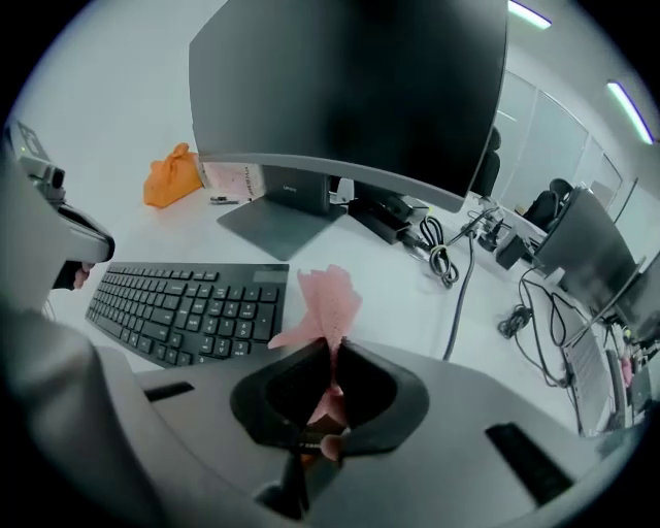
- Is the distance from the camera to the point at (441, 320) smaller than the distance from the camera to the pink cloth @ (330, 297)? (yes/no)
- No
- Is the distance from the camera to the point at (277, 231) smaller than the distance from the camera to the point at (224, 176)? (yes/no)
- Yes
- Is the distance from the camera to the point at (362, 163) smaller than the distance from the camera to the point at (405, 260)? (yes/no)
- Yes
- Is the distance from the camera to the point at (234, 285) smaller than the distance from the camera to the point at (205, 194)? (yes/no)
- Yes
